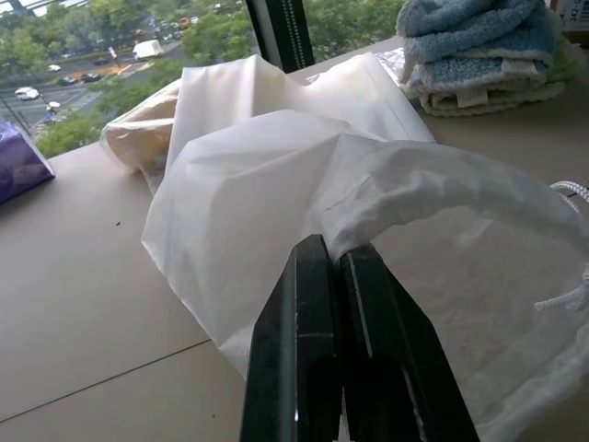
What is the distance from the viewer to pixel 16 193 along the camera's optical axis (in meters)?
0.41

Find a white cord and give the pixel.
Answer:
[572,296]

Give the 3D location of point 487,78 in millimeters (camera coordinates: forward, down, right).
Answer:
(281, -114, 151)

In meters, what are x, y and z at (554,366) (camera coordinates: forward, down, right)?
(0.111, 0.045, 0.081)

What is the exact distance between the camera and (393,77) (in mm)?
358

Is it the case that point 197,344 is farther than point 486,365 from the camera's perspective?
Yes

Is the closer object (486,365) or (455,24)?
(486,365)

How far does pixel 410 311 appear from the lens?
2.57 inches

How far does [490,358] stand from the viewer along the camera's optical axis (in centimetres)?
11.5

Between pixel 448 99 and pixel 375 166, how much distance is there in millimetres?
270

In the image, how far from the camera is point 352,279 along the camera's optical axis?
2.72 inches

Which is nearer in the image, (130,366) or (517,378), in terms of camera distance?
(517,378)

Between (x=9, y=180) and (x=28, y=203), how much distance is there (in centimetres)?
3.7

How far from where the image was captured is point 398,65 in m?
0.38

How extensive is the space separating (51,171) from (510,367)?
1.585 feet

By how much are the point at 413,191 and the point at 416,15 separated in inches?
11.48

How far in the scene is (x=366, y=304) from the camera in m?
0.07

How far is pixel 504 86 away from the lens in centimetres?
28.6
